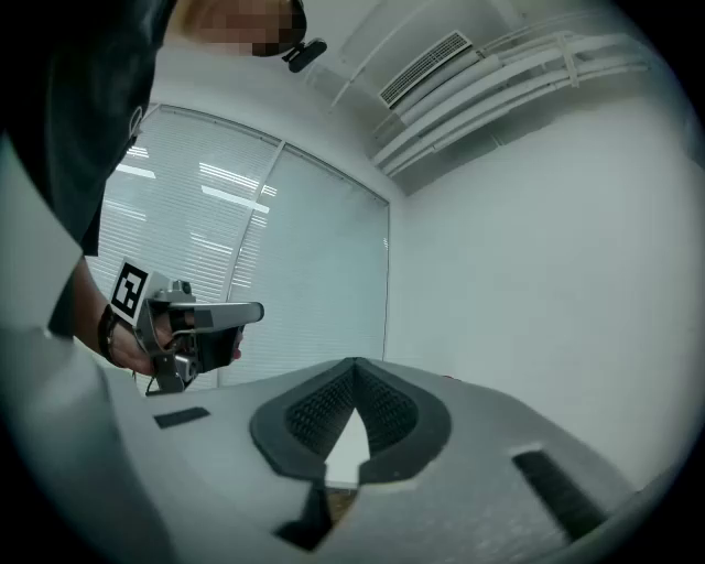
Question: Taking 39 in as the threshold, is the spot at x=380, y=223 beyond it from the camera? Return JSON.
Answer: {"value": true}

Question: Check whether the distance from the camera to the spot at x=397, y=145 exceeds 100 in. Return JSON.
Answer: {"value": false}

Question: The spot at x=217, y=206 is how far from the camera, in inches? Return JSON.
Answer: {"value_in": 28.1}

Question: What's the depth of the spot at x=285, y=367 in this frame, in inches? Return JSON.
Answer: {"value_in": 32.4}

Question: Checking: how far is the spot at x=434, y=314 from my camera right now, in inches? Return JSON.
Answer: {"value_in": 49.8}

